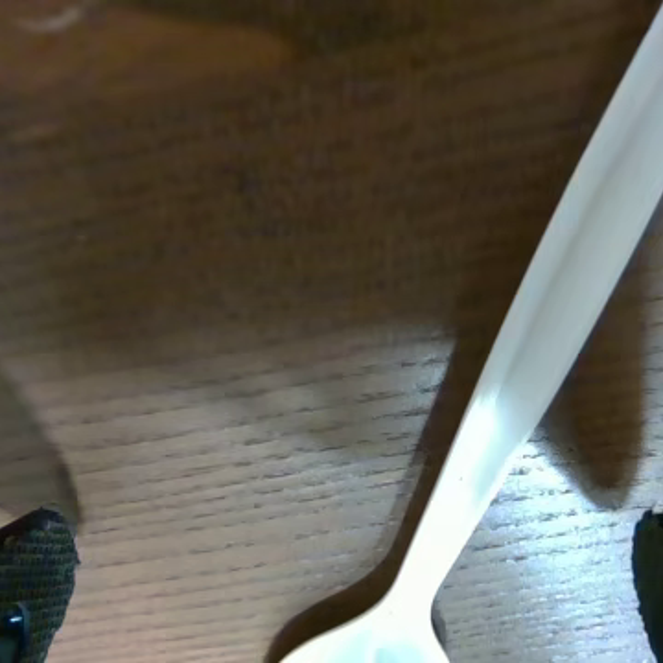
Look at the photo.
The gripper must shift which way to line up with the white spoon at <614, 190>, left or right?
Right
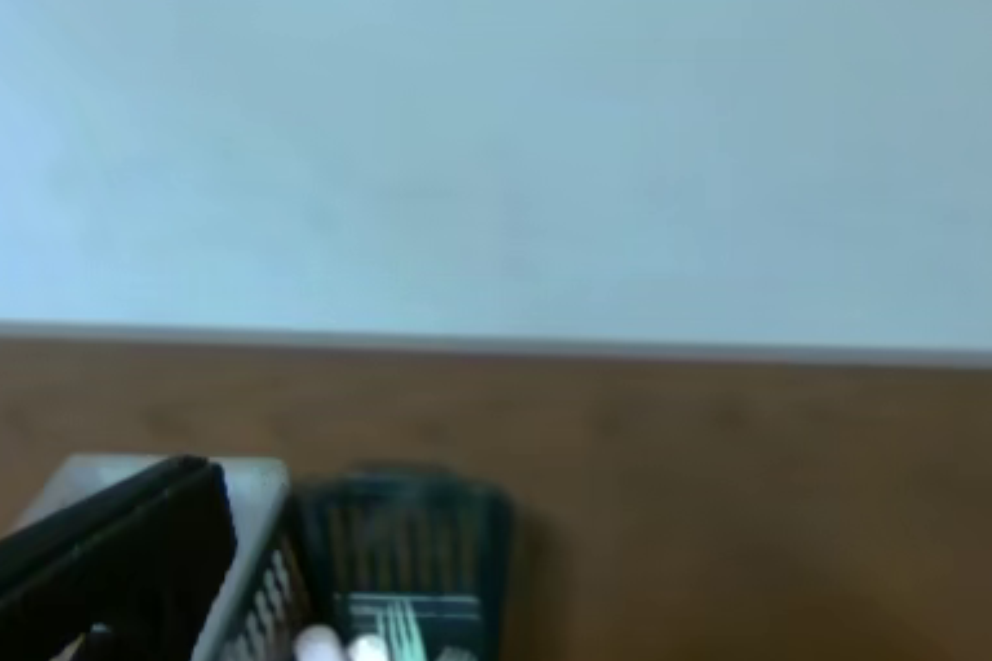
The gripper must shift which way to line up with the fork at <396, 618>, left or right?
Left
